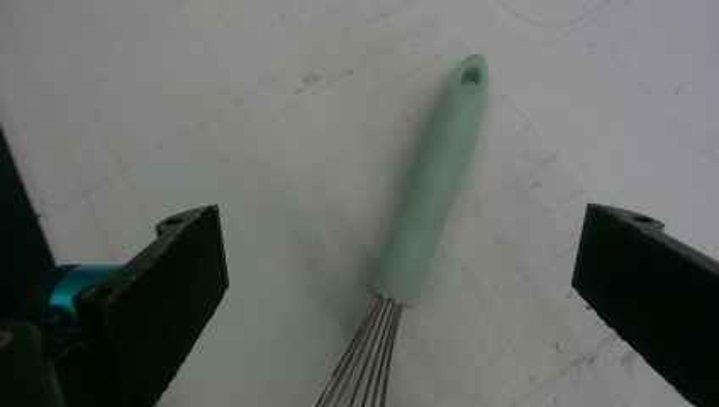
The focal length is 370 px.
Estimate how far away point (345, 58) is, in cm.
20.1
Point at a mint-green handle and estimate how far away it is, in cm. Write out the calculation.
Pixel: (438, 170)
Opposite edges: (410, 168), (458, 186)
Apparent size = √((458 - 410)² + (186 - 168)²) = 51 px
Actual size ≈ 2.2 cm
Depth = focal length × actual size / apparent size = 370 × 2.2 / 51 = 16.0 cm
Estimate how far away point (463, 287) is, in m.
0.169
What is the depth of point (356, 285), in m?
0.173
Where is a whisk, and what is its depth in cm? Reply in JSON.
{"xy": [355, 385], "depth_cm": 16.3}
